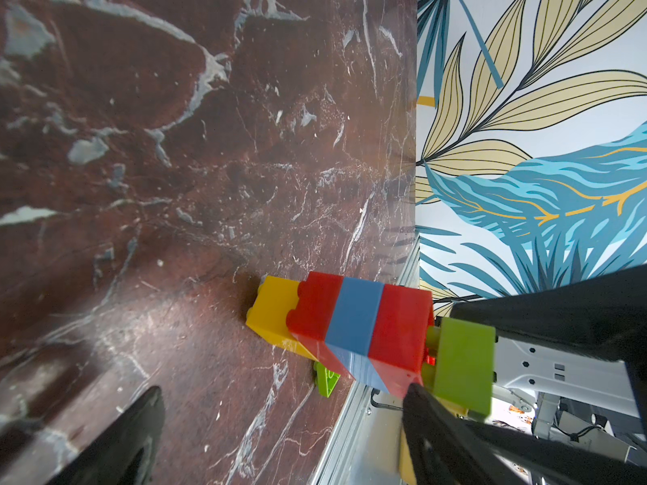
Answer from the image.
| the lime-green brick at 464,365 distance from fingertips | 72 mm |
